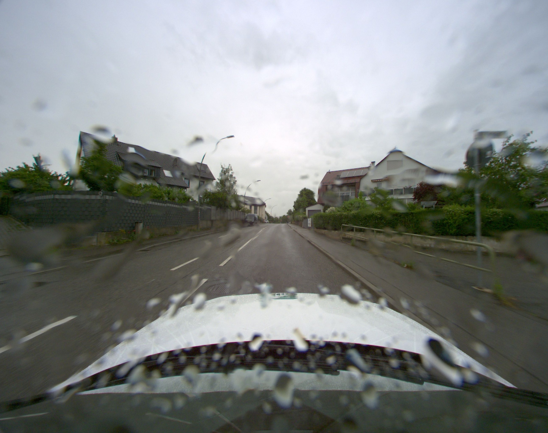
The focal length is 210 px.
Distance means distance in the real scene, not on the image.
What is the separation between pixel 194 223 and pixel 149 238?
7.74 m

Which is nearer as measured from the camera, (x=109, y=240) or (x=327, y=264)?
(x=327, y=264)

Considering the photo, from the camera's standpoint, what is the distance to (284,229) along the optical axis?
95.9 ft

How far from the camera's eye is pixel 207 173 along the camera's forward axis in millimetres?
35159

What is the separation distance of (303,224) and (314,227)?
11.9 metres

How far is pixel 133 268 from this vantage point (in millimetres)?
6536

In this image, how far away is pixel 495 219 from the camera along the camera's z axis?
10193mm

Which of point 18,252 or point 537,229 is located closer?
point 18,252

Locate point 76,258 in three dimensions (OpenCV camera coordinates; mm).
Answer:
(-7690, 1622, 7823)

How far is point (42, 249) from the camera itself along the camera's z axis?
8.76 meters

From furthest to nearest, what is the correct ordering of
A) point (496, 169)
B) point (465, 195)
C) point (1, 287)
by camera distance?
point (496, 169) → point (465, 195) → point (1, 287)

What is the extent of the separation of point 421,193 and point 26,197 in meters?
32.2

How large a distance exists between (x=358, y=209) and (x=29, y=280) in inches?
631

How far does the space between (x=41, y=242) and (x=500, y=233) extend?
885 inches

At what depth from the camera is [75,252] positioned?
8.65 meters

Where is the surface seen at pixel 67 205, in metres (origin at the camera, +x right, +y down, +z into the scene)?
(-10.58, -0.47, 10.33)

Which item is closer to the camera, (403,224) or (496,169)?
(403,224)

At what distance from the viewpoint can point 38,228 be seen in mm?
11098

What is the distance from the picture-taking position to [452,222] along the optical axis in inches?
410

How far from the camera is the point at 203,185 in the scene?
34.2 meters

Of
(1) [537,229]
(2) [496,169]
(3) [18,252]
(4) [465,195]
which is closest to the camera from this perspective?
(3) [18,252]

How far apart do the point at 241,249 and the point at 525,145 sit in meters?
18.0

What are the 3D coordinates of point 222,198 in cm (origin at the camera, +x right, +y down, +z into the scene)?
(-769, -234, 2860)
